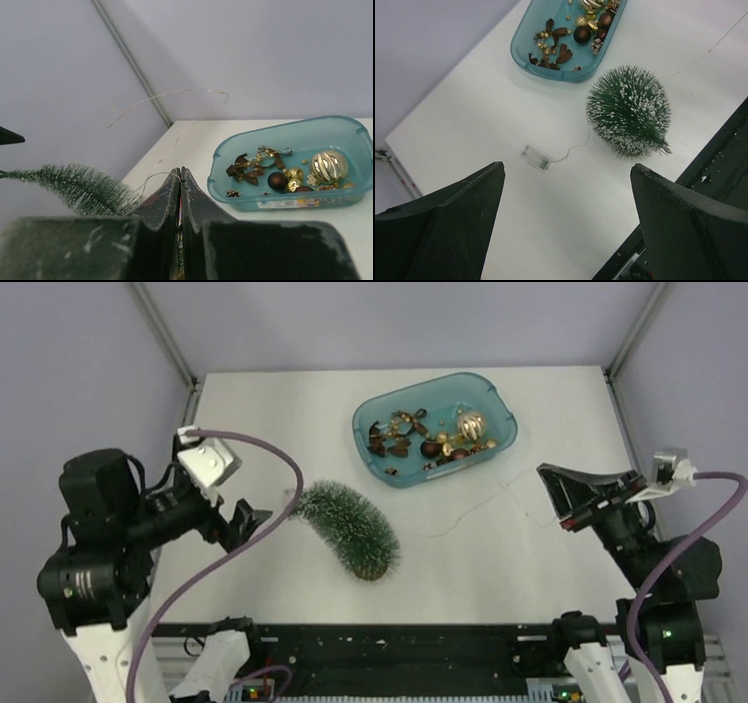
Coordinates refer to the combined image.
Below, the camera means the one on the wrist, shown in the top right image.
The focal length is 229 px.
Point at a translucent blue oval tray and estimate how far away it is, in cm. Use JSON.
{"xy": [521, 50], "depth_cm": 61.4}
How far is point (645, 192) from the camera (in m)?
0.12
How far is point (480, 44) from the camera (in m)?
0.73
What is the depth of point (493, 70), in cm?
68.8
